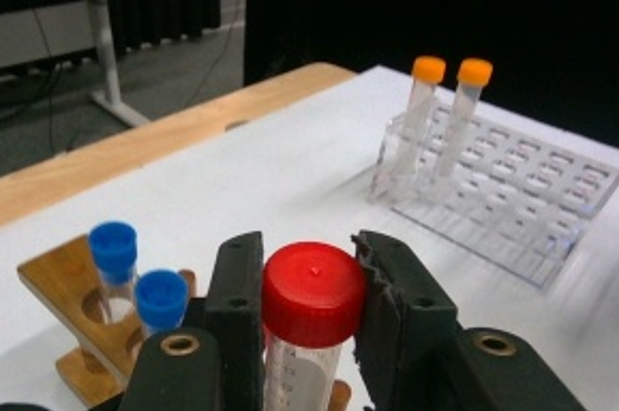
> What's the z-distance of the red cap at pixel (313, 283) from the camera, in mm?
84 mm
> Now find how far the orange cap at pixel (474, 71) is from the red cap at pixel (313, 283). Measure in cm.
30.7 cm
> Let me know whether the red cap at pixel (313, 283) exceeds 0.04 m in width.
no
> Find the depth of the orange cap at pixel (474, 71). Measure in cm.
32.3 cm
